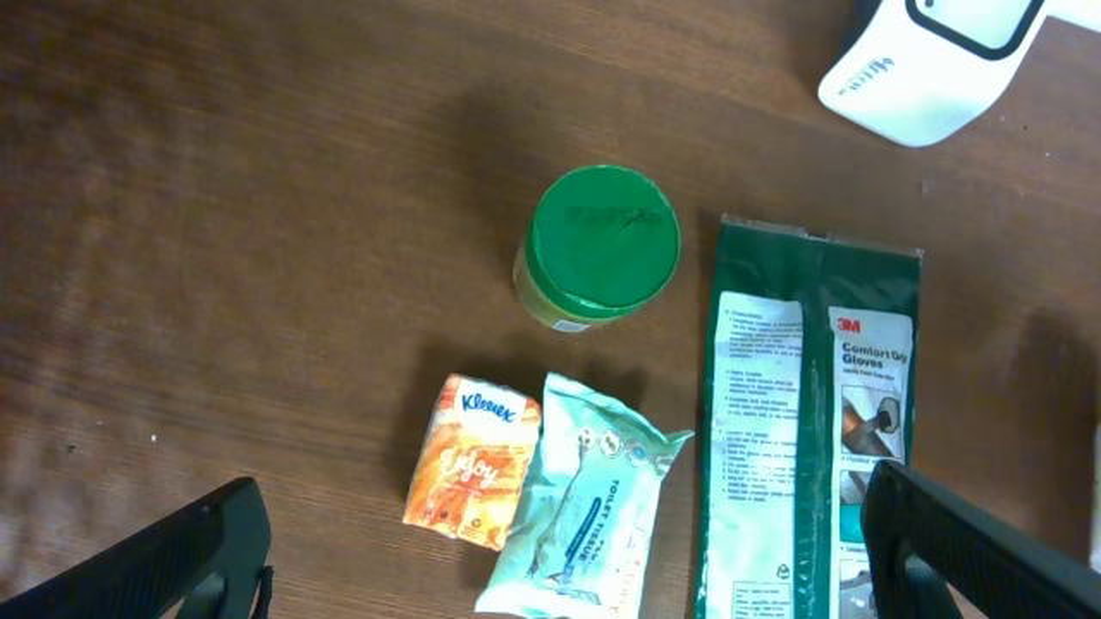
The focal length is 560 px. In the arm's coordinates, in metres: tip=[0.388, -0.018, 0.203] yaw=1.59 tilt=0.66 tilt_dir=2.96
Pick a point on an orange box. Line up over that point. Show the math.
Orange box: at (484, 430)
Spot straight below the gripper: (491, 449)
Gap right in the picture ~ -0.004 m
Gap up in the picture ~ 0.010 m
Picture right, in the arm's axes = (cos(yaw), sin(yaw)) = (cos(1.59), sin(1.59)) = (-0.019, 1.000)
Picture up, in the arm's axes = (-sin(yaw), cos(yaw)) = (-1.000, -0.019)
Move = gap right * picture right + gap up * picture up = -0.004 * (-0.019, 1.000) + 0.010 * (-1.000, -0.019) = (-0.010, -0.004) m
New position = tip + move = (0.388, -0.018) + (-0.010, -0.004) = (0.378, -0.022) m
Distance to move = sqrt((-0.010)**2 + (-0.004)**2) = 0.011 m
Already lined up (within 0.02 m)? 0.011 < 0.02, so yes
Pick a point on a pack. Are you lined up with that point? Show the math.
Pack: at (812, 325)
Spot straight below the gripper: (491, 449)
Gap right in the picture ~ 0.190 m
Gap up in the picture ~ 0.071 m
Picture right, in the arm's axes = (cos(yaw), sin(yaw)) = (cos(1.59), sin(1.59)) = (-0.019, 1.000)
Picture up, in the arm's axes = (-sin(yaw), cos(yaw)) = (-1.000, -0.019)
Move = gap right * picture right + gap up * picture up = 0.190 * (-0.019, 1.000) + 0.071 * (-1.000, -0.019) = (-0.075, 0.189) m
New position = tip + move = (0.388, -0.018) + (-0.075, 0.189) = (0.313, 0.171) m
Distance to move = sqrt((-0.075)**2 + 0.189**2) = 0.203 m
Lined up (within 0.02 m)? 0.203 >= 0.02, so no
